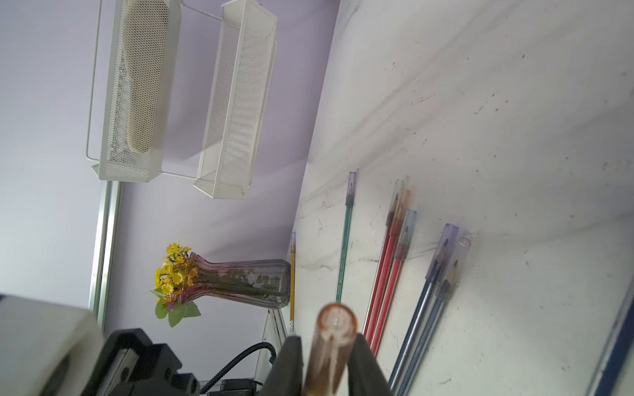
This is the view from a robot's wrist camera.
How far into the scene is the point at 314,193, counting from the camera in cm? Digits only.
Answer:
53.9
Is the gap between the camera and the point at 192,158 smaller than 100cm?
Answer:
Yes.
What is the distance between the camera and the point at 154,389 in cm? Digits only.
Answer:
11.7
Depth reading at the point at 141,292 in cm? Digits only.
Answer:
61.3
